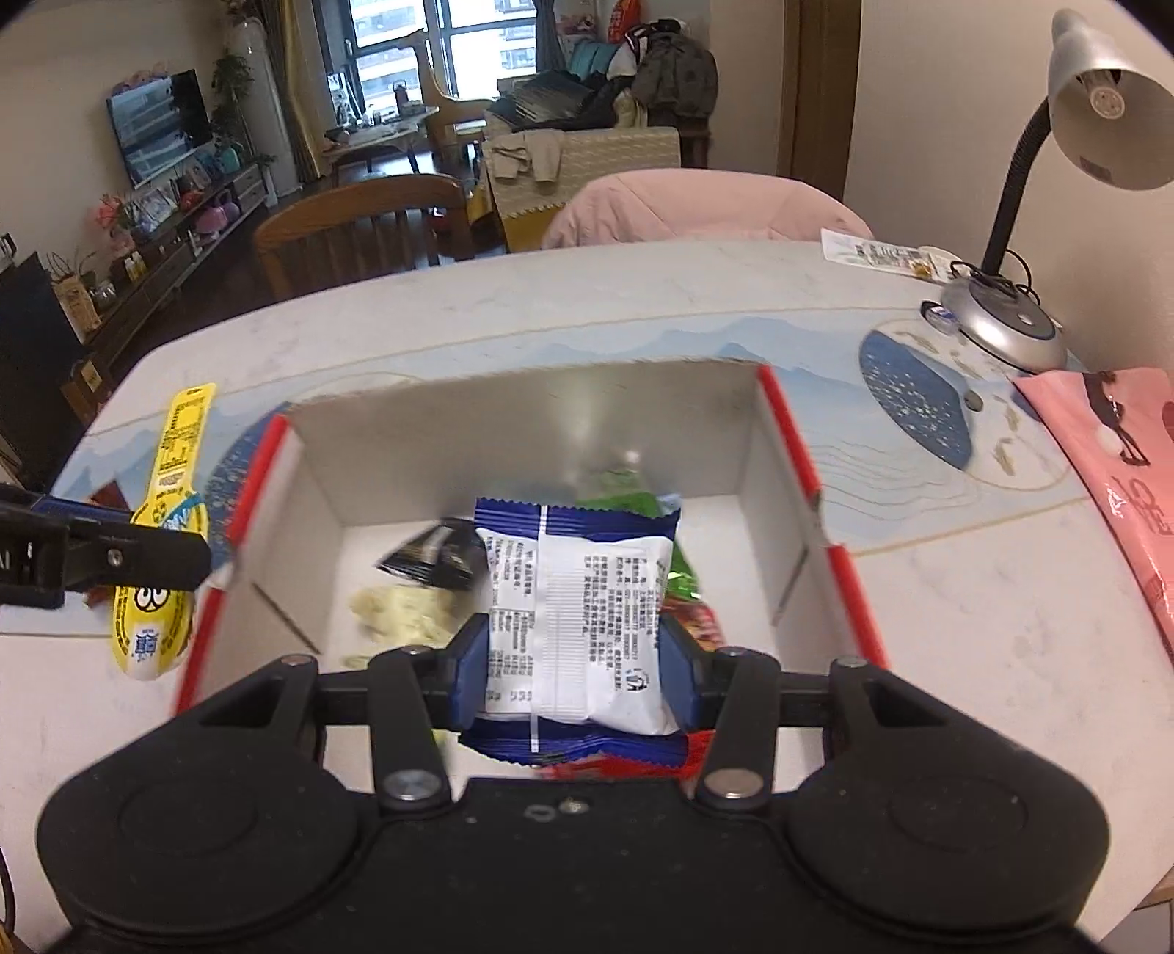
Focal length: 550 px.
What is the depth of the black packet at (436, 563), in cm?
30.0
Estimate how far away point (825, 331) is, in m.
0.477
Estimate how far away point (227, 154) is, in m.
2.901
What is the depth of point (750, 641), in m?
0.287
